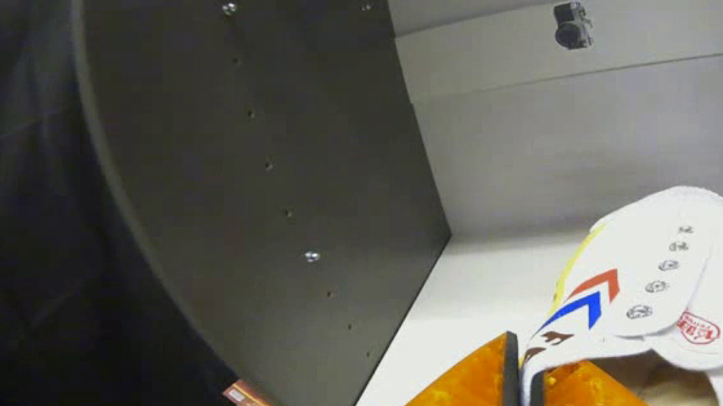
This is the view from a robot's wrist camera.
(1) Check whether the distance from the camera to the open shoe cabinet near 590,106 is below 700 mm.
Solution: yes
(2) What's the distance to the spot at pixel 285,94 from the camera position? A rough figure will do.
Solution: 262 mm
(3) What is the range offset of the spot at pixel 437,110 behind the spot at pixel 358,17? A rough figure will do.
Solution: 71 mm
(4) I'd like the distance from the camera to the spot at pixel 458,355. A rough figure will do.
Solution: 270 mm
